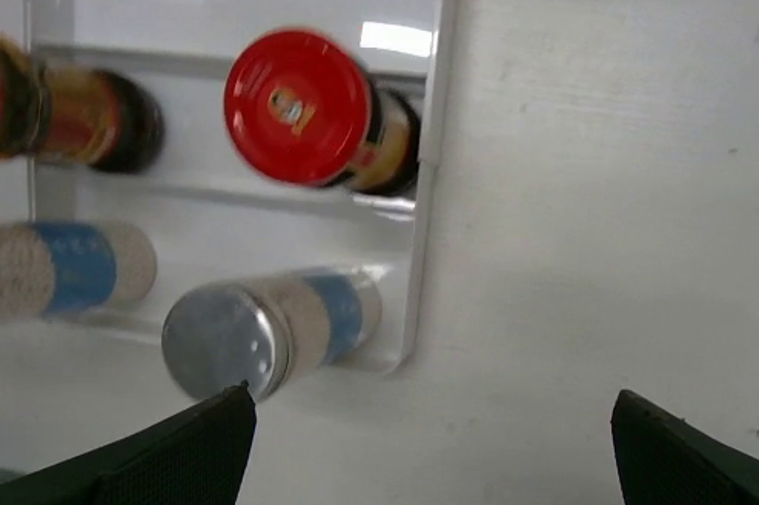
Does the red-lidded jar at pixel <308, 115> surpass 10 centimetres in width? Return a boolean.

false

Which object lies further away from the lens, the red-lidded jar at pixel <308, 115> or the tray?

tray

